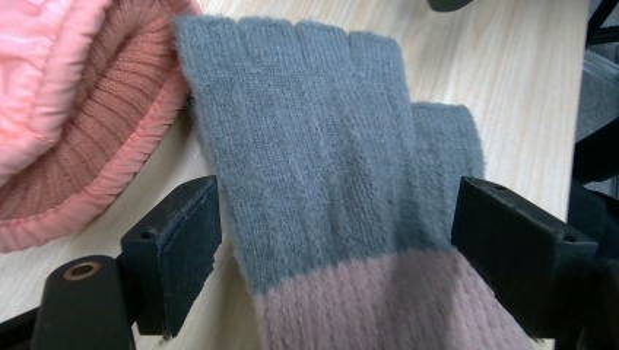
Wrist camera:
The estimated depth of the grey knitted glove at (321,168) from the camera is 10.4 cm.
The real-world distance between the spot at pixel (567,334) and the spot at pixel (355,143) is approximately 7.3 cm.
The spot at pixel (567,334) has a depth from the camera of 6.7 cm.
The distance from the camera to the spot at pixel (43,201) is 9.6 cm.
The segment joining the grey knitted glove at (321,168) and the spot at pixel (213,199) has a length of 3.6 cm.
